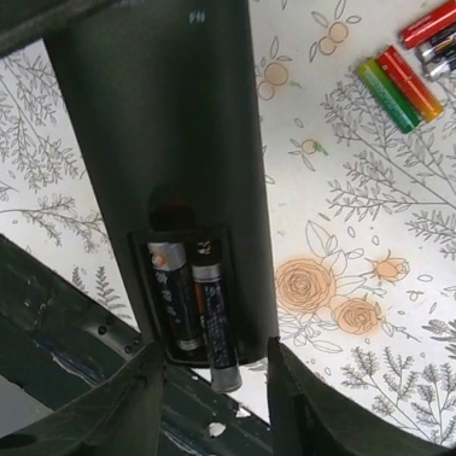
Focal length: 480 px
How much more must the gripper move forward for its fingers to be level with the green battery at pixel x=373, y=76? Roughly 15.7 cm ahead of the tips.
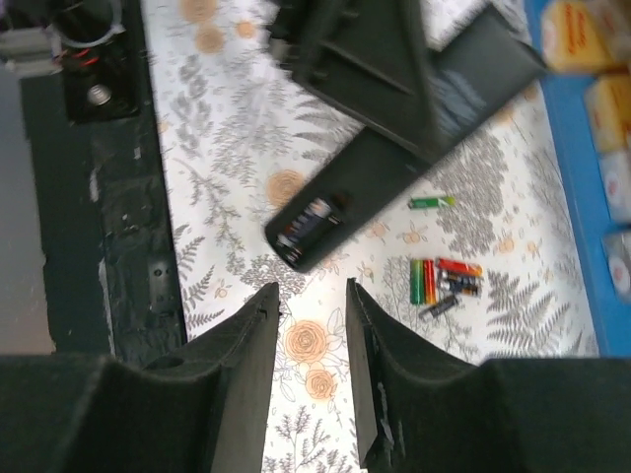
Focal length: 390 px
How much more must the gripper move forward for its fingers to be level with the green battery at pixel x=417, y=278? Roughly 12.9 cm ahead of the tips.
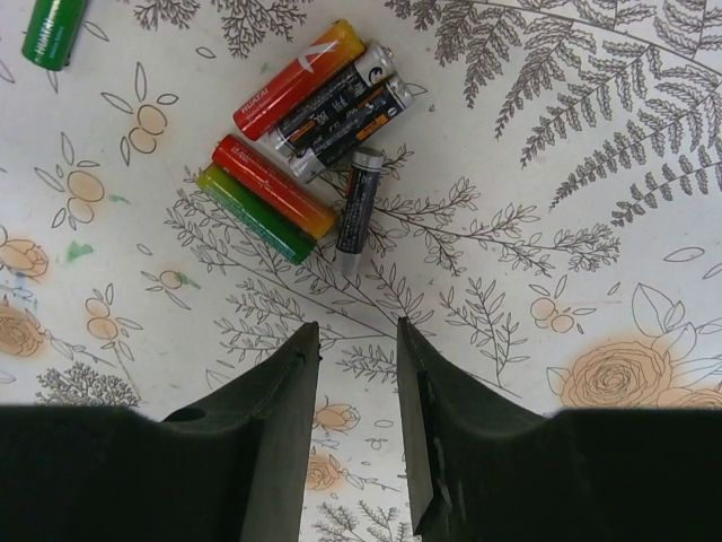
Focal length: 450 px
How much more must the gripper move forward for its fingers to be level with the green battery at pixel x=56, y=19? Roughly 5.1 cm ahead of the tips.
